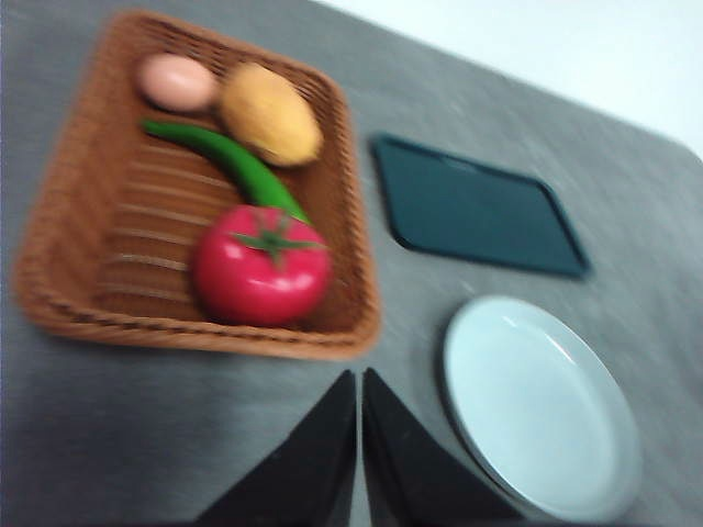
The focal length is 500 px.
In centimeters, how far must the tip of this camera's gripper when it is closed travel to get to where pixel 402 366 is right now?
26.1

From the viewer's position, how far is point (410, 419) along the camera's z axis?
0.096 m

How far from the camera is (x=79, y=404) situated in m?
0.266

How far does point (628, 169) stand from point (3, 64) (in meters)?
0.855

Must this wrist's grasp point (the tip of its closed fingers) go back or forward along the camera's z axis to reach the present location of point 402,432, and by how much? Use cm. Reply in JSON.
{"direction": "back", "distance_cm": 3.3}

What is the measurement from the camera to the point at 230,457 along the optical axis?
28.4 centimetres

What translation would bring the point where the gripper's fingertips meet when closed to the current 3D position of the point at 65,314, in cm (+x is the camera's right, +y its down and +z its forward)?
(-13.6, -0.6, 10.7)

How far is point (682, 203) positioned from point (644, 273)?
0.311 metres

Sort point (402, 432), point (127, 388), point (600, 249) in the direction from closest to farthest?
point (402, 432) < point (127, 388) < point (600, 249)

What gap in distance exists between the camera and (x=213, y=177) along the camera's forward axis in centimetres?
39.0

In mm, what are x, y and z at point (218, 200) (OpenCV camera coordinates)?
(-108, -49, 379)

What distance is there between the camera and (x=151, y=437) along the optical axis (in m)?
0.271

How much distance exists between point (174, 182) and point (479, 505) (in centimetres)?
35.2

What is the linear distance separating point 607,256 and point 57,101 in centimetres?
60.5

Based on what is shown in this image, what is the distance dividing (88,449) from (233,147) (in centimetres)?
22.6

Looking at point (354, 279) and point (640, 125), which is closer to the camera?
point (354, 279)

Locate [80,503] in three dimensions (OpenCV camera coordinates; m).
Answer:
(-0.134, 0.115, 0.241)

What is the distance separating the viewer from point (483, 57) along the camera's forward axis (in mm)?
804

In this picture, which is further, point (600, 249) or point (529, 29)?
point (529, 29)

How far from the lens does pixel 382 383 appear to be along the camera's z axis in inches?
4.45

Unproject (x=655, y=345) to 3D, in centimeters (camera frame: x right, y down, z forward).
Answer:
(32.6, 9.0, 55.3)

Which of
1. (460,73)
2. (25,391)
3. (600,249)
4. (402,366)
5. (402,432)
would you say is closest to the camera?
(402,432)

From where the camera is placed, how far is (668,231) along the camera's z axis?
2.485ft

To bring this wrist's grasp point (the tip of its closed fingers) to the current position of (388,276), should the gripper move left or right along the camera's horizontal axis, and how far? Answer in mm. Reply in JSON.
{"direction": "right", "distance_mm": 24}

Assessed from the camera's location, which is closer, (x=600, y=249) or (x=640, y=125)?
(x=600, y=249)

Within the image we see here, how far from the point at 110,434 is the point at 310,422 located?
0.217 metres

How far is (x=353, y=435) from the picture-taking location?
10.5cm
